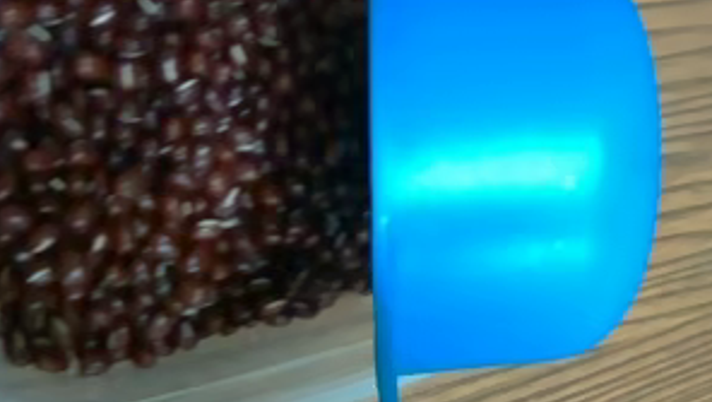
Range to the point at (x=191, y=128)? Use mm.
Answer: 176
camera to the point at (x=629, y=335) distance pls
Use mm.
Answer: 308
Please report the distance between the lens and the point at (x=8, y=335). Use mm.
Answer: 163
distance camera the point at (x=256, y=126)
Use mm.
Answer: 184
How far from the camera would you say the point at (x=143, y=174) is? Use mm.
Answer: 172
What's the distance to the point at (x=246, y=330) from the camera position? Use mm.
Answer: 196
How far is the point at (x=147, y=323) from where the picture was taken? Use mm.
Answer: 176
